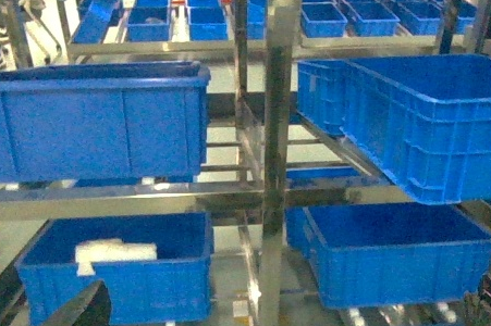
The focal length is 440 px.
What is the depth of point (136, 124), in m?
0.737
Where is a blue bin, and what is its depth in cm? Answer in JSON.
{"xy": [458, 127], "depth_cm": 62.2}
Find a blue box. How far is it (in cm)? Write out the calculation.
Position in the image: (166, 289)
Edges: (20, 275), (208, 266)
Span in pixels = sqrt((208 - 20)**2 + (275 - 266)**2) = 188 px
True span ~ 40.8 cm
Depth = focal length * true span / span in pixels = 440 * 40.8 / 188 = 95.5 cm
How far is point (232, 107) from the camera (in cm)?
137.5
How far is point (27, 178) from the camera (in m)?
0.758
